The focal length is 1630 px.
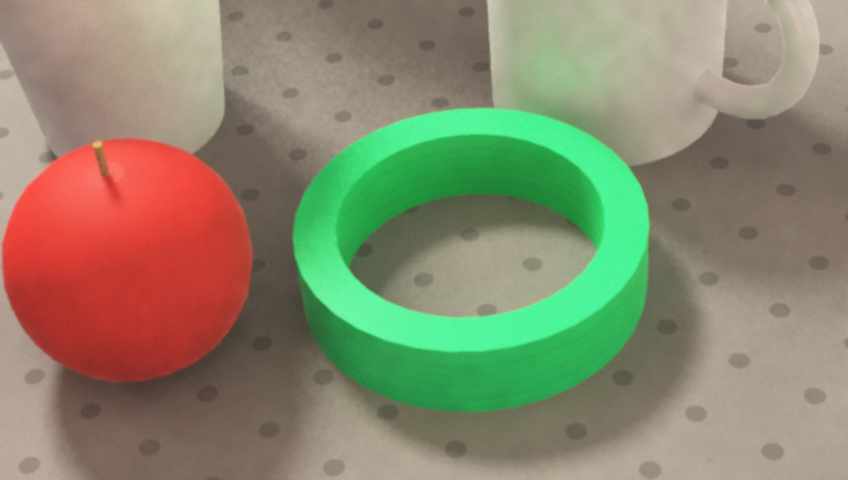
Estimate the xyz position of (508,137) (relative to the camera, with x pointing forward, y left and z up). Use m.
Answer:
(0.485, -0.025, 0.030)

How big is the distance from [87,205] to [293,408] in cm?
7.9

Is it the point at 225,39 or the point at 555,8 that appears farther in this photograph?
the point at 225,39

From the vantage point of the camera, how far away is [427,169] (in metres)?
0.49

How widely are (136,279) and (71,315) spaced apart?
2.0 cm

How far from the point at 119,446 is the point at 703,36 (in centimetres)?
20.8

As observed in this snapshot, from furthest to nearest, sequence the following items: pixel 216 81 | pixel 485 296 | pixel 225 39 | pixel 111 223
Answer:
pixel 225 39
pixel 216 81
pixel 485 296
pixel 111 223

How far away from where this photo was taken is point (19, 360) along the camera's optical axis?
46.6cm

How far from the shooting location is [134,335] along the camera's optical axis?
1.380ft

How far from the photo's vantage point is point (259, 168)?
1.705 ft

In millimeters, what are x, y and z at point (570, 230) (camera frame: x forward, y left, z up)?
(489, -44, 3)

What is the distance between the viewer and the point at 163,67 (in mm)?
495

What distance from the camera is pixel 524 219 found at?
49.4 cm

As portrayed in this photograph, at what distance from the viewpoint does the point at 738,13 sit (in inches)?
22.10

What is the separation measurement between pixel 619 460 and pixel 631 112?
0.12 metres

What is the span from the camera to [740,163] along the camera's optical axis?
0.51 m

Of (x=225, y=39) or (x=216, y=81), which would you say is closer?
(x=216, y=81)

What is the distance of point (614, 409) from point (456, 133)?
0.10 meters

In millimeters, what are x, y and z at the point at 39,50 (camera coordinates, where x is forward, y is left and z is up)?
(484, 114, 56)

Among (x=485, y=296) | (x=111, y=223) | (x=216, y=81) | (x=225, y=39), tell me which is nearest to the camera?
(x=111, y=223)

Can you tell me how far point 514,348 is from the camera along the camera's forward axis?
0.42 m

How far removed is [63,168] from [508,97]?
0.487 feet

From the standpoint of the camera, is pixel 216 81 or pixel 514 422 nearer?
pixel 514 422
